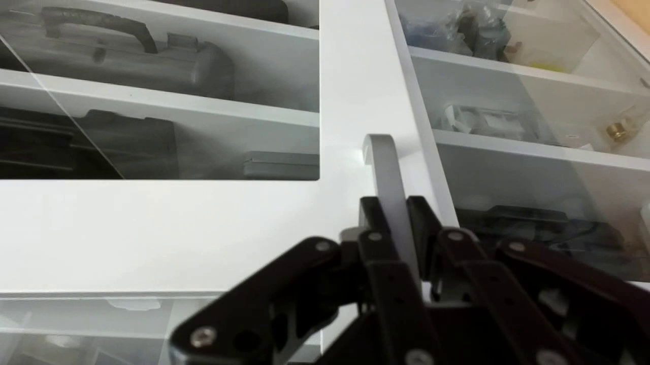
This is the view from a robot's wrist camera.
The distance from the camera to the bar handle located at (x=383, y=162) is 18.6 centimetres.
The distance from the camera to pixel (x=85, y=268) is 17.4 centimetres.
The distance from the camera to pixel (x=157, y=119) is 43.3 centimetres.
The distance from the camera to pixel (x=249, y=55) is 59.2 centimetres.
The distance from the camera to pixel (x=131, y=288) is 16.9 centimetres.
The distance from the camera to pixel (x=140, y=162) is 42.1 centimetres.
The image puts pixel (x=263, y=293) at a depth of 9.6 centimetres.
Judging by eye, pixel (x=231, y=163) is 49.1 centimetres from the camera.
